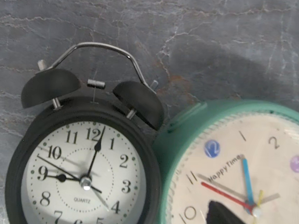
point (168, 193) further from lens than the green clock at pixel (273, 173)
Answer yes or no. no
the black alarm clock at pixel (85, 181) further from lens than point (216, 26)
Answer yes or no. no
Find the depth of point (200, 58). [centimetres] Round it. ~19 cm
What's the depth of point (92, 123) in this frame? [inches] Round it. ~5 in
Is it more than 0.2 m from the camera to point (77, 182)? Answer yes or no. no
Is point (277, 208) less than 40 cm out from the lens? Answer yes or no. yes
